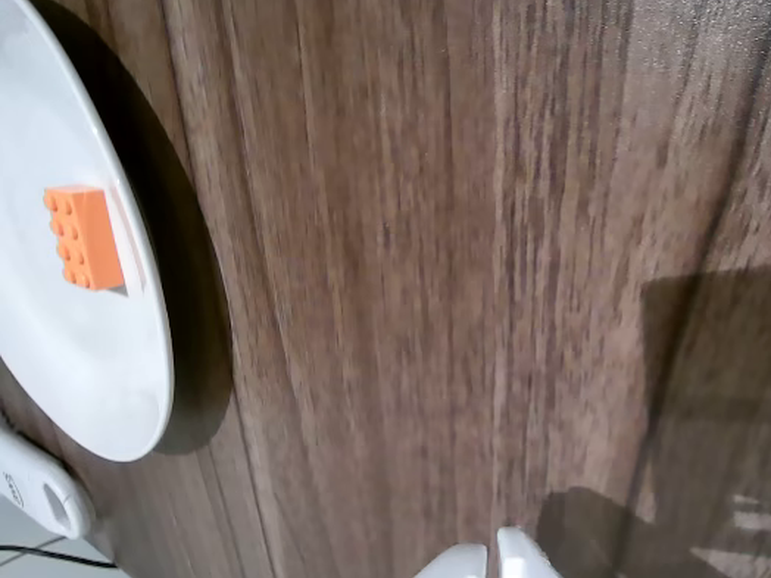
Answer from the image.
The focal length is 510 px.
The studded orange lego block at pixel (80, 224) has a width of 0.016 metres.
